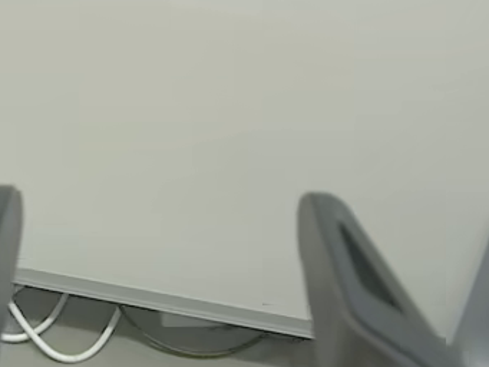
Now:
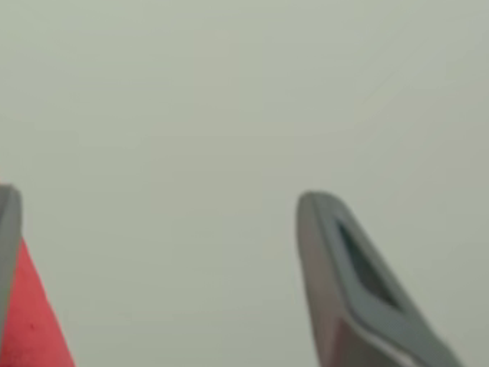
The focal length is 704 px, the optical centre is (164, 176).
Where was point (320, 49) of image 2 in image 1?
out of view
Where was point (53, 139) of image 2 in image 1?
out of view
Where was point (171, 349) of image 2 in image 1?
[139, 87]
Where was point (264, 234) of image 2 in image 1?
out of view
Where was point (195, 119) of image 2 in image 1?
out of view
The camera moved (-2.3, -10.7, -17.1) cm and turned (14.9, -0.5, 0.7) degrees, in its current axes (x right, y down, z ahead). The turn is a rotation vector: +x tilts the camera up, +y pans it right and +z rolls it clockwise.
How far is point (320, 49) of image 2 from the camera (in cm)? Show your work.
In image 1: out of view, so can't triangulate
Depth ≈ 65.9 cm
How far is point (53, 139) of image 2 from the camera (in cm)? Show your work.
In image 1: out of view, so can't triangulate
Depth ≈ 72.6 cm
